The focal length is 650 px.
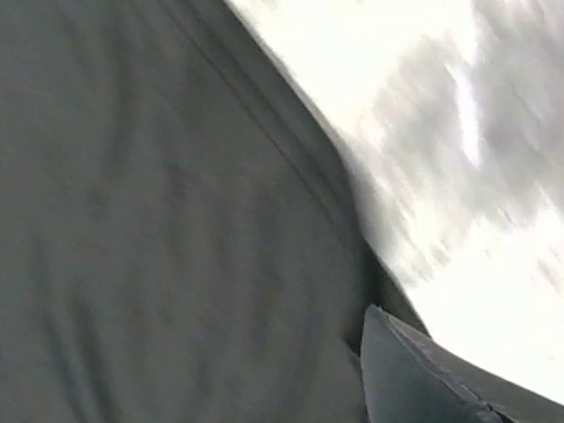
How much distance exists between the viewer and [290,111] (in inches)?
8.04

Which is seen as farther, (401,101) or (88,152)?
(88,152)

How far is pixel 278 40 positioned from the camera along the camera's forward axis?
0.201 meters

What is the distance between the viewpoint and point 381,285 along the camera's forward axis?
0.677 feet

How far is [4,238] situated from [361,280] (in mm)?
145

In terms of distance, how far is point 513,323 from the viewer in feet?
0.644

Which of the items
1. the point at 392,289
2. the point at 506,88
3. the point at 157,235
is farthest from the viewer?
the point at 157,235

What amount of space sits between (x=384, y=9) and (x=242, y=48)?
4.4 centimetres

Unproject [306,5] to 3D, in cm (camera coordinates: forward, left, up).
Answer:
(19.6, -0.7, 6.0)

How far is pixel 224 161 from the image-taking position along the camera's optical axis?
0.704ft

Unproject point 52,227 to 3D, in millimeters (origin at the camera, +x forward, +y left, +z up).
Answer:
(244, 89, -6)

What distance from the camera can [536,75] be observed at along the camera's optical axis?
18.2cm

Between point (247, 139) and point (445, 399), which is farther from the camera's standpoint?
point (247, 139)

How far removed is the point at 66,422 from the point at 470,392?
0.212m

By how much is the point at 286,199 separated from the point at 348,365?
0.058 meters

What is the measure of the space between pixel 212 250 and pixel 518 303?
0.096 meters

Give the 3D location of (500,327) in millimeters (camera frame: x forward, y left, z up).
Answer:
(198, -63, -34)

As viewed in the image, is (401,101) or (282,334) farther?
(282,334)

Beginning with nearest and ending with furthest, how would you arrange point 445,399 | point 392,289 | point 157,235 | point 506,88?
1. point 445,399
2. point 506,88
3. point 392,289
4. point 157,235

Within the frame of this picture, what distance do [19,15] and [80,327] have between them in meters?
0.120

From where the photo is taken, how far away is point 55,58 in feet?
0.748

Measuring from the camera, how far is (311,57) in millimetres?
199

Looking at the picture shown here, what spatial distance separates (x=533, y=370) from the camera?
19.7cm
